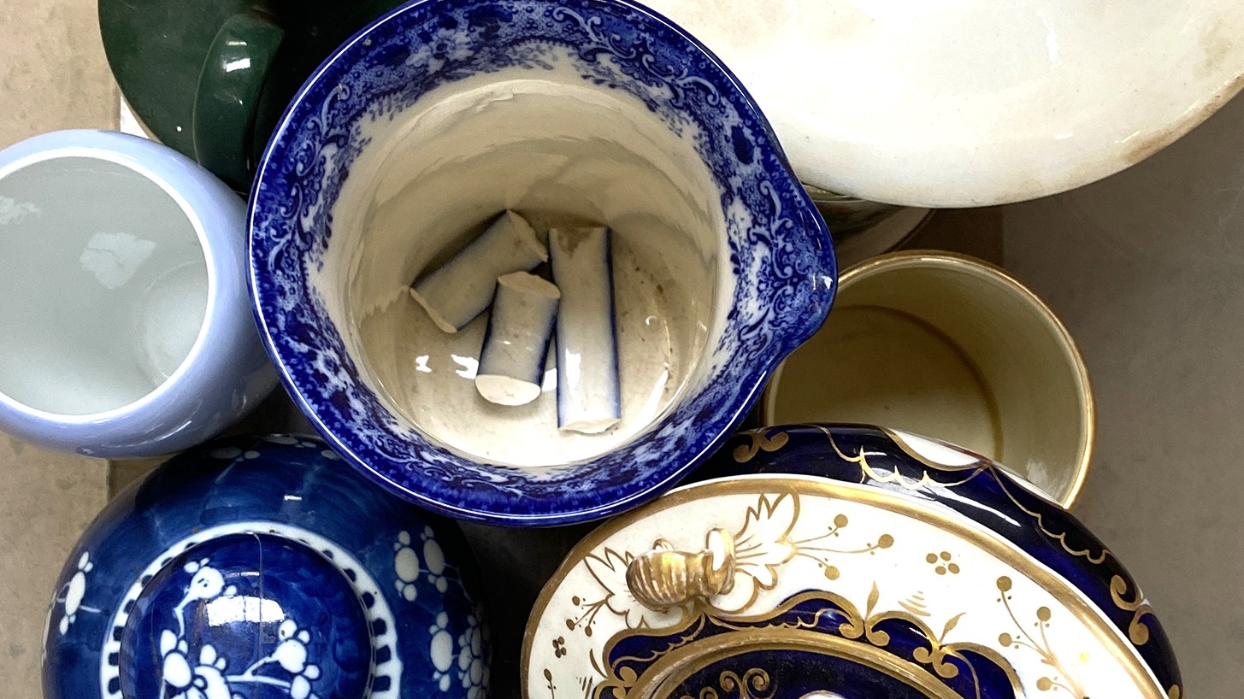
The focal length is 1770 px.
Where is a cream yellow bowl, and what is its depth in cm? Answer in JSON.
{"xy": [949, 365], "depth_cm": 55.5}
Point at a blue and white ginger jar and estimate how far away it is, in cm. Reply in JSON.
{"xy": [262, 625], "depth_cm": 44.3}
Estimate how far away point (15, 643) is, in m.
0.571
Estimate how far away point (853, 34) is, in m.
0.464
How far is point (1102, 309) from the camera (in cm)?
55.9
